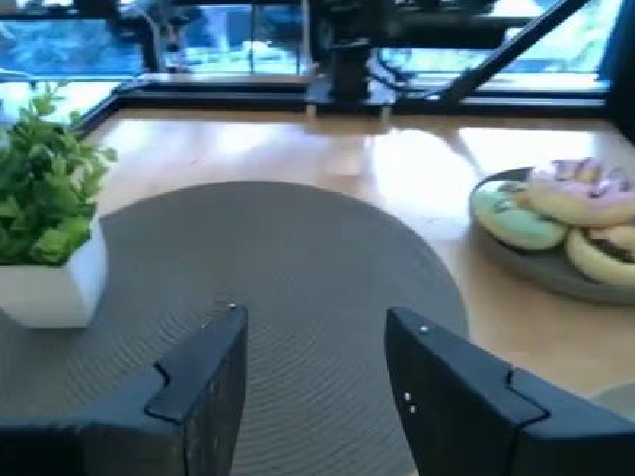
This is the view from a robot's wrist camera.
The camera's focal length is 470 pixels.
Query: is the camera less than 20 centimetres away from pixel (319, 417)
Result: No
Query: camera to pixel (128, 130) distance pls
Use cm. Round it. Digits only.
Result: 67
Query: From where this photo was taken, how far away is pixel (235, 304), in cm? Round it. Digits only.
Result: 38
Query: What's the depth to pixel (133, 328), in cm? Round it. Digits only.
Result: 35
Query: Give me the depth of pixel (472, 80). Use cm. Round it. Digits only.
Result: 71
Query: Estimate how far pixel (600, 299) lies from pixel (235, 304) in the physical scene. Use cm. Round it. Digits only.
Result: 28
